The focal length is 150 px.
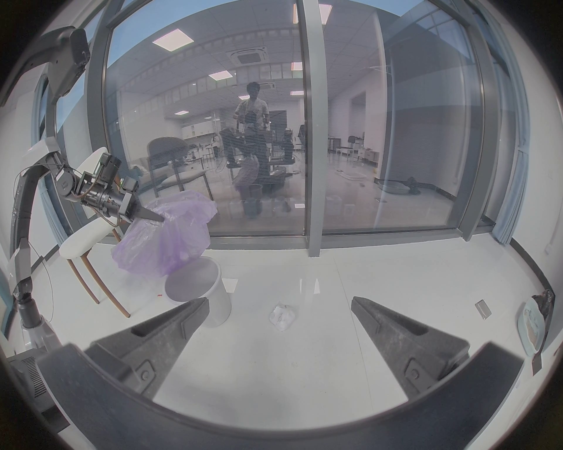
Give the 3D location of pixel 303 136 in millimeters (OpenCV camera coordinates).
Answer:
(116, -463, 705)

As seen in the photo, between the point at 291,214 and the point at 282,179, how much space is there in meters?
0.227

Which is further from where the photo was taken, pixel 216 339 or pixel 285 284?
pixel 285 284

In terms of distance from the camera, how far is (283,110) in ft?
2.106

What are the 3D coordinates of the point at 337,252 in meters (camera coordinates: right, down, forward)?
(0.322, 0.152, 0.827)

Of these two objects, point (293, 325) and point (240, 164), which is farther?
point (240, 164)

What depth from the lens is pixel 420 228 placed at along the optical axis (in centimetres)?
87.1

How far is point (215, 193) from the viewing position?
918 mm

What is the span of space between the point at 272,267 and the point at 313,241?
0.262 m

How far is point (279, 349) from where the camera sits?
1.471ft

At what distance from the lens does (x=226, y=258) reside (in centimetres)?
88.5

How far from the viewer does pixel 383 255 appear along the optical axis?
75.3 centimetres

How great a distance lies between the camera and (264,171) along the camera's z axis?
829 millimetres

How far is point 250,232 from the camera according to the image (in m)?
1.024

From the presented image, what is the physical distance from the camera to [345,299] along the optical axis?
0.580 m

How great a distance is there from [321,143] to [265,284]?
682 millimetres

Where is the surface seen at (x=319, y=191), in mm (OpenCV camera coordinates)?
(174, -156, 665)

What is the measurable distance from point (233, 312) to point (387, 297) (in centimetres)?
68.1

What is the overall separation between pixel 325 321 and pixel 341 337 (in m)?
0.086

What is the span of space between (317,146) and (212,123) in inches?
23.24

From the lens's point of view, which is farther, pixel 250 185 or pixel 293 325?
pixel 250 185
